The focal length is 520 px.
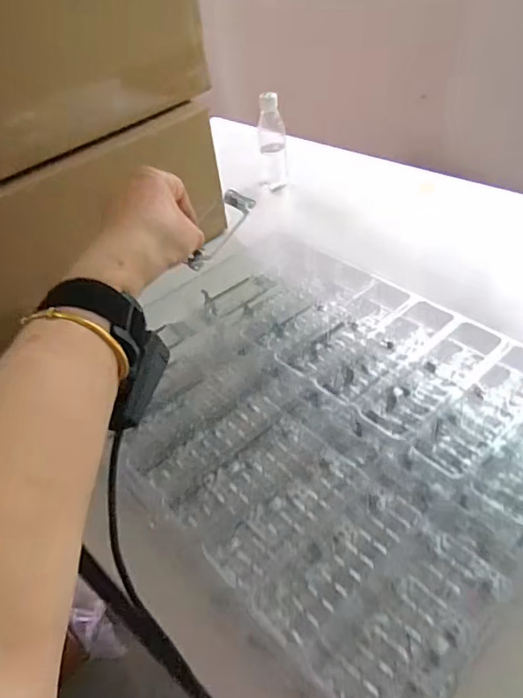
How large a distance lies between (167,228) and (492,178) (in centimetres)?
142.3

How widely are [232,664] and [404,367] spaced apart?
0.32 meters

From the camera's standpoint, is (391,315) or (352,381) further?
(391,315)

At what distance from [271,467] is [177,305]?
9.12 inches

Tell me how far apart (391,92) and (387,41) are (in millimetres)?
148

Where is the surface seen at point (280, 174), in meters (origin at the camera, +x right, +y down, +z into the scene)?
(0.037, -0.342, 1.020)

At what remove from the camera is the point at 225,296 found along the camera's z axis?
0.61 m

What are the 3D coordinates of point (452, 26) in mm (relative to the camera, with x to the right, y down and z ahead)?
(535, -903, 1454)

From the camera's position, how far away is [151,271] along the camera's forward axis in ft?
1.16

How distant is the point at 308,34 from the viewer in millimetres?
1816

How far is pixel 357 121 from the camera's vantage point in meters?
1.81

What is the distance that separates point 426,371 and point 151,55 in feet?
1.92

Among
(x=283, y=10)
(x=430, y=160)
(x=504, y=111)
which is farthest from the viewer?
(x=283, y=10)

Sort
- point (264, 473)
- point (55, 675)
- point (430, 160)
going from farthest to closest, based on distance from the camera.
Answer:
point (430, 160)
point (264, 473)
point (55, 675)

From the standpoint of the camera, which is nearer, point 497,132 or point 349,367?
point 349,367

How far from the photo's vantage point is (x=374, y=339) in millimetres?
551

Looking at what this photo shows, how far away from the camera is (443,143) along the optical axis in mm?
1580

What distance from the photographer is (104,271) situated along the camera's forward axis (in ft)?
1.04

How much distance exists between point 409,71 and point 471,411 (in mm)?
1492

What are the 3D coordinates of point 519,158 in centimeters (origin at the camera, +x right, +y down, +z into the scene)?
(72.1, -53.2, 144.6)

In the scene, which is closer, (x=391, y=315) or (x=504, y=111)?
(x=391, y=315)

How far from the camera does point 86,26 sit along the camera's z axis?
2.225 feet

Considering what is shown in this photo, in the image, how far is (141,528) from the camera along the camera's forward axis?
0.49m
